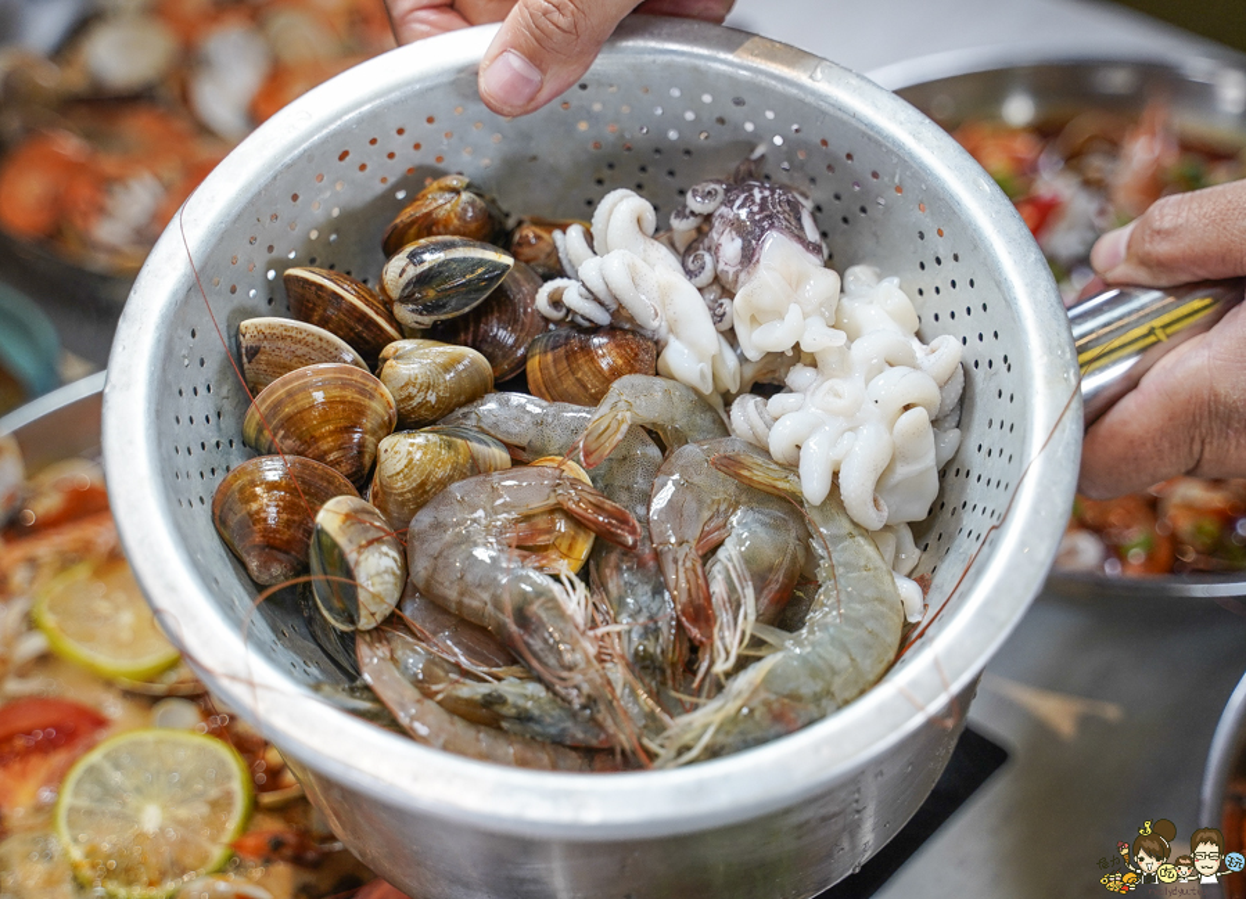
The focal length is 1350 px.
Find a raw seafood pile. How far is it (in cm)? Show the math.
Pixel: (595, 474)
Edges: (223, 479), (955, 446)
Size in pixels = √((955 − 223)² + (479 − 446)²) = 733 px
True size ≈ 20.0 cm
Depth = focal length × true size ÷ size in pixels = 1350 × 20.0 ÷ 733 = 36.8 cm
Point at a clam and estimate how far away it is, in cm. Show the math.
Pixel: (323, 417)
Edges: (247, 414), (397, 420)
Size in pixels = √((397 − 247)² + (420 − 414)²) = 150 px
True size ≈ 4.1 cm
Depth = focal length × true size ÷ size in pixels = 1350 × 4.1 ÷ 150 = 36.9 cm
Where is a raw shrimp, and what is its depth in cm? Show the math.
Pixel: (812, 650)
Edges: (746, 747), (854, 522)
Size in pixels = √((854 − 746)² + (747 − 522)²) = 250 px
True size ≈ 6.2 cm
Depth = focal length × true size ÷ size in pixels = 1350 × 6.2 ÷ 250 = 33.5 cm
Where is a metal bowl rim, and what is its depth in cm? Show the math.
Pixel: (645, 788)
Edges: (118, 525), (1067, 491)
Size in pixels = √((1067 − 118)² + (525 − 491)²) = 950 px
True size ≈ 21.3 cm
Depth = focal length × true size ÷ size in pixels = 1350 × 21.3 ÷ 950 = 30.3 cm
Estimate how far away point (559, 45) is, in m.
0.380
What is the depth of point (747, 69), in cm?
39.1
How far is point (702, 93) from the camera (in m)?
0.402
